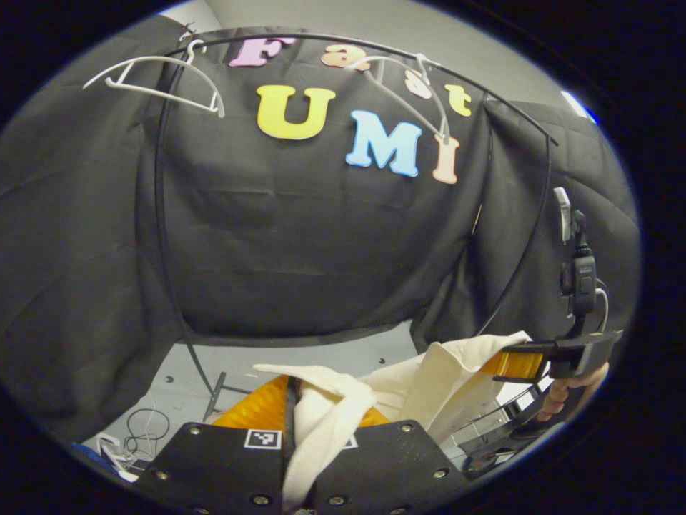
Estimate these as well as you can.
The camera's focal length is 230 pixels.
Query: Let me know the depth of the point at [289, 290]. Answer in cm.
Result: 113.2 cm
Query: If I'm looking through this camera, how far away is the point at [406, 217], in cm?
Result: 110.7 cm
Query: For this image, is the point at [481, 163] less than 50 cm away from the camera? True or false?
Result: false
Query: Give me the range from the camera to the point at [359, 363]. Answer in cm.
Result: 120.2 cm
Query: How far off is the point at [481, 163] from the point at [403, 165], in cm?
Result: 53.9 cm
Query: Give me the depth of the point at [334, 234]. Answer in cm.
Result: 103.4 cm
